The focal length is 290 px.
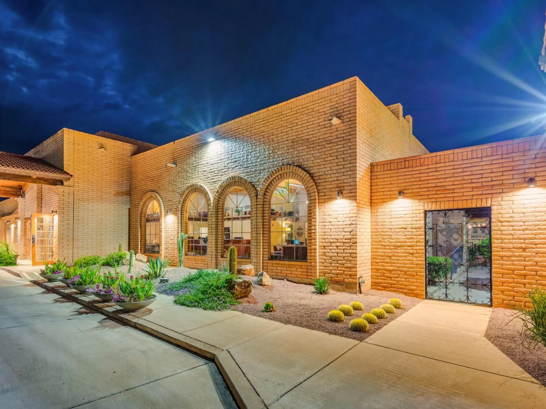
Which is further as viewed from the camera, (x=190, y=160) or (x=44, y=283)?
(x=190, y=160)

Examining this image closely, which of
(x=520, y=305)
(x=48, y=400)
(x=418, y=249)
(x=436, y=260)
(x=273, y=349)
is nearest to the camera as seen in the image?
(x=48, y=400)

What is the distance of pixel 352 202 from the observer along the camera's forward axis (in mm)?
8191

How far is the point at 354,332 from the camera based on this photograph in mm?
5050

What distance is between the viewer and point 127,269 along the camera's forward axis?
12135 mm

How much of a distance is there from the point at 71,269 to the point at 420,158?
37.5ft

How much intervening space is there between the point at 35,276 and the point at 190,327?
10.3 m

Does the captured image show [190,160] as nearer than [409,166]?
No

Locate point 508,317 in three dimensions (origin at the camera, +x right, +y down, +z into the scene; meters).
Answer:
(4.87, 2.35, 5.78)

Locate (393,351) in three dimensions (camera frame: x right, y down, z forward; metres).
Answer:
(1.80, 2.19, 4.24)

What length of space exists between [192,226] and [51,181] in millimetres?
7521

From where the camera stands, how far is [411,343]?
179 inches

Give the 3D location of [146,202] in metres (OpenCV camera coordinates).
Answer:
(-6.89, -0.11, 16.08)

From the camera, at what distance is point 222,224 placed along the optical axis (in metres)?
12.2

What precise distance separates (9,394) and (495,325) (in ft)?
24.6

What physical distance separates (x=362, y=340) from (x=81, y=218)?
15651 millimetres

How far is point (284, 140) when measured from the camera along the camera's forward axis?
395 inches

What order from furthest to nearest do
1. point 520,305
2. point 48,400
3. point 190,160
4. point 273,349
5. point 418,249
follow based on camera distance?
point 190,160
point 418,249
point 520,305
point 273,349
point 48,400

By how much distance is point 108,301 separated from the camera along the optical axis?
294 inches

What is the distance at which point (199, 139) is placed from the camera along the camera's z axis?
13173 millimetres

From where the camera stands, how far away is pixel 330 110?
8.92 m

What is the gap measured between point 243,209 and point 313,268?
4.07 meters

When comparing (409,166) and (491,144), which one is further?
(409,166)
